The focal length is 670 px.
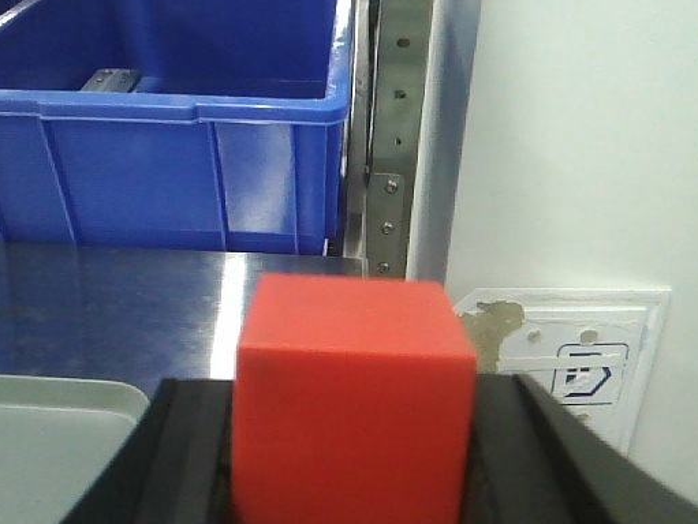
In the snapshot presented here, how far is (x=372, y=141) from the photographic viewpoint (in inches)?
25.93

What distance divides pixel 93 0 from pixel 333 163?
1.589ft

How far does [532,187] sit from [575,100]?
0.106 m

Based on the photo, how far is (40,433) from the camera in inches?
15.43

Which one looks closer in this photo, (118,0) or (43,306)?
(43,306)

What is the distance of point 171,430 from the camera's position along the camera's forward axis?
0.098 meters

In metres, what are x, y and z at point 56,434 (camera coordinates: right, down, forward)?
(-0.167, 0.098, 0.391)

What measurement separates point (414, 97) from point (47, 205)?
13.41 inches

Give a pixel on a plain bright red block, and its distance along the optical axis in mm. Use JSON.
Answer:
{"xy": [353, 412], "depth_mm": 93}

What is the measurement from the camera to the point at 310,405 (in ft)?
0.304

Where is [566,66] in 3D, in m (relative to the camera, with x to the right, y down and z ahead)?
(0.224, -0.202, 0.696)

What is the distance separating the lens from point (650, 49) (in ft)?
2.256

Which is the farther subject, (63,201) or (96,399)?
(63,201)

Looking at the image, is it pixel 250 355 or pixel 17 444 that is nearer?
pixel 250 355

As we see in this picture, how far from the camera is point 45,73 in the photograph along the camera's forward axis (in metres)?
0.719

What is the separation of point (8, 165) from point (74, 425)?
0.259m

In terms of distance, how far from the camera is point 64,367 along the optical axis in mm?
447

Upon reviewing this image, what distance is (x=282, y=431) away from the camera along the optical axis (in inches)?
3.71

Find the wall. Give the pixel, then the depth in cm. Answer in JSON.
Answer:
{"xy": [604, 100], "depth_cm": 71.5}
